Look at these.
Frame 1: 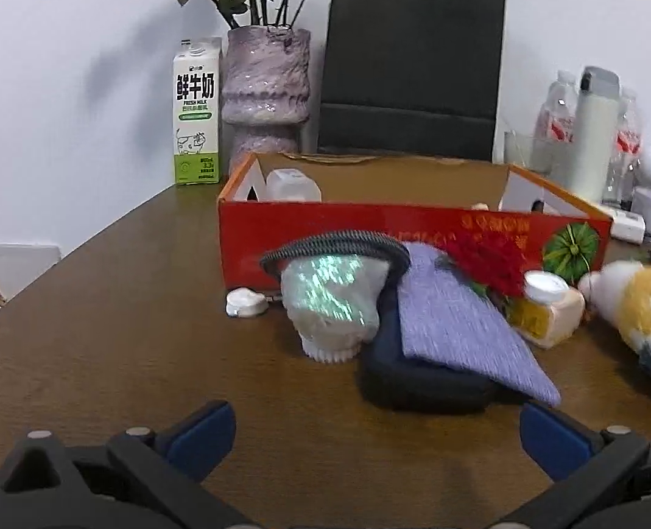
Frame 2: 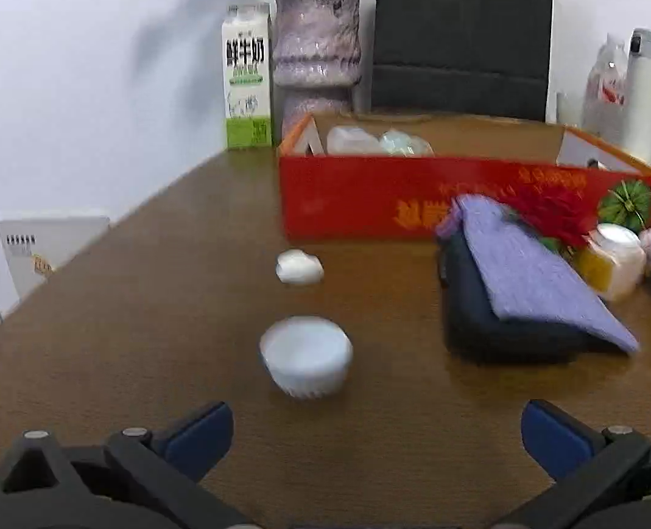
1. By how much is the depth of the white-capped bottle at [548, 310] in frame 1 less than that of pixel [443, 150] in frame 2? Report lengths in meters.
0.26 meters.
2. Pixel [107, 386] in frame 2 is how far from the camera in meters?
Roughly 0.21 meters.
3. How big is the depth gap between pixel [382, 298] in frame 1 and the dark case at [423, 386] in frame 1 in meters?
Roughly 0.07 meters.
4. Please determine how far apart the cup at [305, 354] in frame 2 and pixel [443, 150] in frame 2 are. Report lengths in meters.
Roughly 0.40 meters.
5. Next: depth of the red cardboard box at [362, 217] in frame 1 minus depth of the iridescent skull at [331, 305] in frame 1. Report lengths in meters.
Roughly 0.10 meters.
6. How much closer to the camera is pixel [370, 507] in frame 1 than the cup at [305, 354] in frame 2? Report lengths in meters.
0.04 meters.
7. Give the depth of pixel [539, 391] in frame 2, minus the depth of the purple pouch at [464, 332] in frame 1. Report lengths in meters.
-0.04 meters.
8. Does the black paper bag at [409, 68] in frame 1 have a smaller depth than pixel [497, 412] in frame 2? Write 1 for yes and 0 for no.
0
